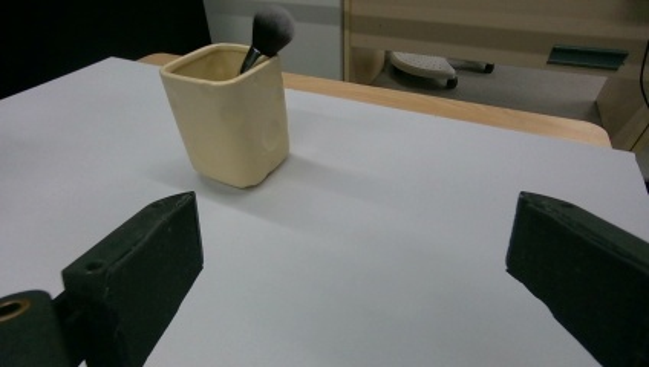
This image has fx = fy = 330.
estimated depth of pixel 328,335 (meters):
0.21
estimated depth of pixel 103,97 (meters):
0.49
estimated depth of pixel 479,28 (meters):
1.23
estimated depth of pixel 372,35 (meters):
1.43
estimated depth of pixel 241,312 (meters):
0.22
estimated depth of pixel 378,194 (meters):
0.30
